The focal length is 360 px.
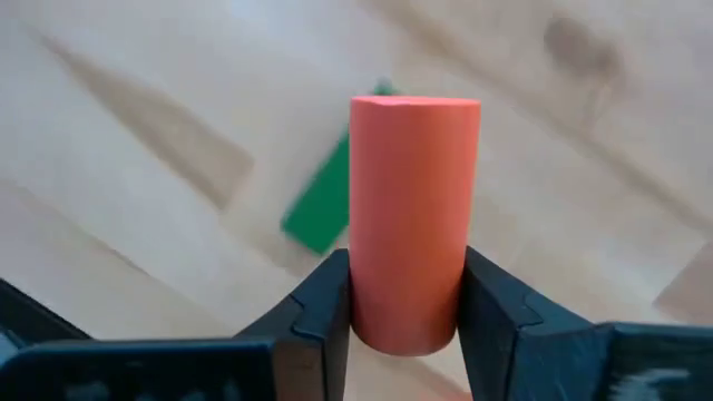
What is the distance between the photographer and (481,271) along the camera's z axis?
8.6cm

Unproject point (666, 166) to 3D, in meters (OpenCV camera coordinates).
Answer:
(0.133, -0.015, 0.157)

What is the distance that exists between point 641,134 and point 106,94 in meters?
0.24

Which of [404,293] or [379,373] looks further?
[379,373]

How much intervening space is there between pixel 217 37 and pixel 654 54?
18.8 centimetres

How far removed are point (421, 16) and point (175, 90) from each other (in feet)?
0.38

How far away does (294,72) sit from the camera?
16.2 centimetres

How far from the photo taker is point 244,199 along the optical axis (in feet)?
0.57

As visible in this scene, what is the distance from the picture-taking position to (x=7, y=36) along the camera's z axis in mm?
169

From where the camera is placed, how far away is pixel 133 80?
0.551 ft

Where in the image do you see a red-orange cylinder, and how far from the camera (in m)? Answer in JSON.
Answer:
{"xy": [414, 212], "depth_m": 0.075}

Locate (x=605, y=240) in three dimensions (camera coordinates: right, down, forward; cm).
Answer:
(11.1, 1.8, 16.4)

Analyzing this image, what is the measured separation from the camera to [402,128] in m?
0.07

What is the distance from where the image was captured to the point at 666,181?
15.8 centimetres

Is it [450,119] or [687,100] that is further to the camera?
[687,100]

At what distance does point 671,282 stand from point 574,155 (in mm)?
76

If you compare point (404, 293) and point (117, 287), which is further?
point (117, 287)

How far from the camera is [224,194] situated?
174 millimetres
